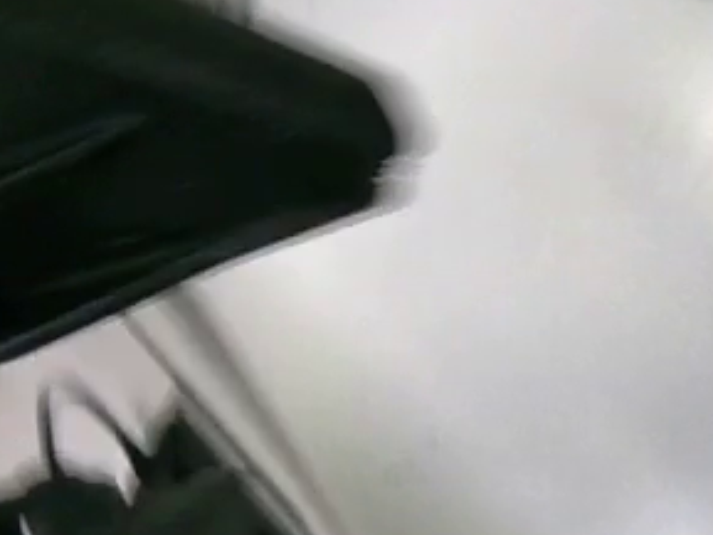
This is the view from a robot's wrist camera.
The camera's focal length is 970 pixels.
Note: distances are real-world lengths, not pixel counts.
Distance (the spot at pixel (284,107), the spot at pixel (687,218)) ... 300 millimeters.
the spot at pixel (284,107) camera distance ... 147 millimeters.
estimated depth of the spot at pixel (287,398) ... 568 millimeters.
